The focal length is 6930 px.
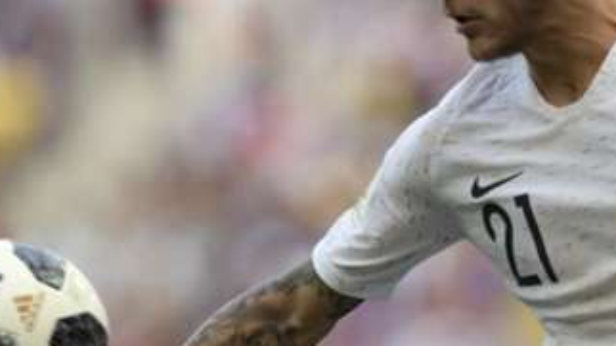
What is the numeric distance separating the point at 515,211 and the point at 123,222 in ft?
69.3

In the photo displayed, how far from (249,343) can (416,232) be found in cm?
42

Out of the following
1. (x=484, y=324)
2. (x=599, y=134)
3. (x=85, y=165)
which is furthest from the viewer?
(x=85, y=165)

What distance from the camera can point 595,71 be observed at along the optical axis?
44.7 ft

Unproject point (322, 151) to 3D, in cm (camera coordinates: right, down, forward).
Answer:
(7, -10, 3450)

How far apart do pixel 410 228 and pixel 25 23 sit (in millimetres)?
24021

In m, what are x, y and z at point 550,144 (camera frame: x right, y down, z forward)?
(0.48, -0.06, 13.71)

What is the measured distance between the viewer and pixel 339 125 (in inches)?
1389

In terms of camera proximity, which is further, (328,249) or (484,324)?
(484,324)

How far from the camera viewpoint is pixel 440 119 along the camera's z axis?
555 inches

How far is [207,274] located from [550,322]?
1918cm

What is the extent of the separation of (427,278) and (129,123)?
712 centimetres

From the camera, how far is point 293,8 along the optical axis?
1496 inches

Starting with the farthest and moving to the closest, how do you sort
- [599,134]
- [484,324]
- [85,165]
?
1. [85,165]
2. [484,324]
3. [599,134]

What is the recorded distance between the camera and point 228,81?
36949 millimetres

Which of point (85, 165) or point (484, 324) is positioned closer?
point (484, 324)

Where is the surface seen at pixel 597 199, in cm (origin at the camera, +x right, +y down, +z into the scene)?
(57, 5, 1356)

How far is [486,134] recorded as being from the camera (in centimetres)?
1392

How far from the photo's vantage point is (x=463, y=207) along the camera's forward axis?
14075mm

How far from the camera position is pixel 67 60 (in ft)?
125

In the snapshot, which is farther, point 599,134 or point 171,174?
point 171,174

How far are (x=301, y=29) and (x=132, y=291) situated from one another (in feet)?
16.5

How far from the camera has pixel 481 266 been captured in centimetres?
3126
